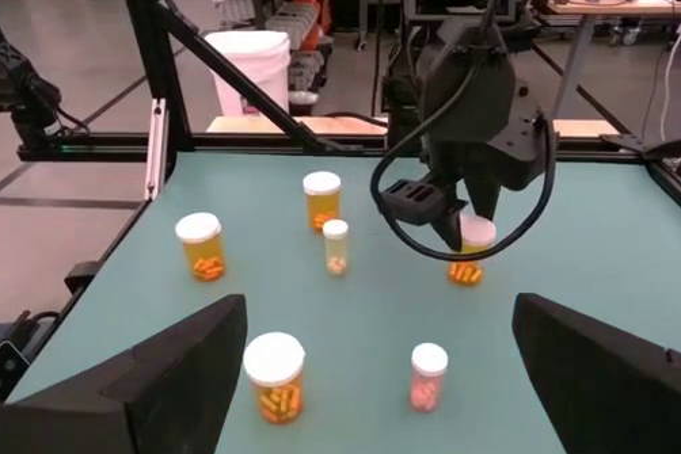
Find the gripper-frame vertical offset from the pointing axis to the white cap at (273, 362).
down: 147mm
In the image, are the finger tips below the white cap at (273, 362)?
no
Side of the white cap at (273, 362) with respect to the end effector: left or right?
left
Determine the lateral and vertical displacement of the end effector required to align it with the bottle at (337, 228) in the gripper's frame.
left: 12mm, down: 101mm
